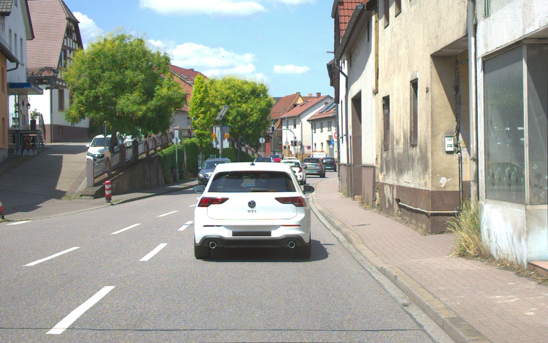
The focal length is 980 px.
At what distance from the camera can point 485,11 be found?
13.0 m

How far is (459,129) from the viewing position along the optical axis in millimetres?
16551

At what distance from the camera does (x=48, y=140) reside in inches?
2258

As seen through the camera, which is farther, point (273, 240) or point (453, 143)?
point (453, 143)

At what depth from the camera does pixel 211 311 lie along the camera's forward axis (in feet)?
31.4

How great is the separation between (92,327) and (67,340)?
565 millimetres

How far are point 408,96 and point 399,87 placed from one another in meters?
1.45

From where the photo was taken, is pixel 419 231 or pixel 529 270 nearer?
pixel 529 270

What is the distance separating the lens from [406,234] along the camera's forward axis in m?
17.2

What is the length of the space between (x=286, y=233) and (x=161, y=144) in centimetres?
4203

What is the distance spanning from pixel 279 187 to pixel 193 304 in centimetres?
412

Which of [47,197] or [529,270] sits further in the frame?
[47,197]

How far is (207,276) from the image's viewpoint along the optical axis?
12.4 metres

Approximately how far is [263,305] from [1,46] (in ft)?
125

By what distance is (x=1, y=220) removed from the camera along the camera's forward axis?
82.0 feet

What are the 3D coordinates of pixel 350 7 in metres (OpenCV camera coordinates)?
(2.89, -5.89, 36.24)

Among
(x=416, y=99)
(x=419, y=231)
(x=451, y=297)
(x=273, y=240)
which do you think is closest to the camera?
(x=451, y=297)

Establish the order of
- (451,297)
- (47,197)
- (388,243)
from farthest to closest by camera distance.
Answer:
1. (47,197)
2. (388,243)
3. (451,297)

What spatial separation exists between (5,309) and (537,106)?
602 cm

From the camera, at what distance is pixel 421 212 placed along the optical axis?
18.2m

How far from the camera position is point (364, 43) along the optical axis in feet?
101

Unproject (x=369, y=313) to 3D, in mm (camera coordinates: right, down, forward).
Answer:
(945, 1407, 9515)

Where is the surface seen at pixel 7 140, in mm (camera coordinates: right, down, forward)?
(-12911, -1332, 47722)
